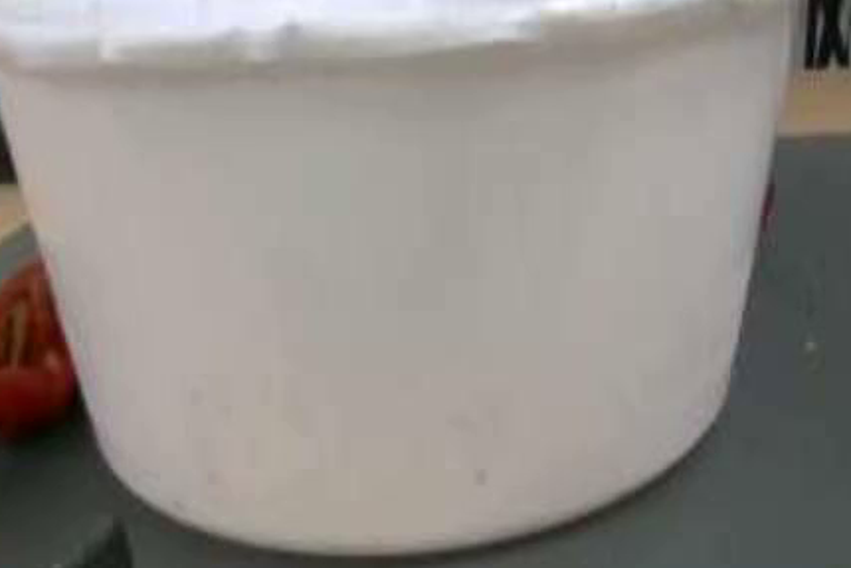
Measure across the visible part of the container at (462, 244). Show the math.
Real span: about 16.3 cm
Opposite edges: (52, 282), (758, 218)
Span in pixels = sqrt((758 - 52)^2 + (282 - 218)^2) = 709 px
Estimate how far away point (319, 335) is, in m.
0.19
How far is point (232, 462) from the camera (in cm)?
20.8
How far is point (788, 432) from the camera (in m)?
0.25
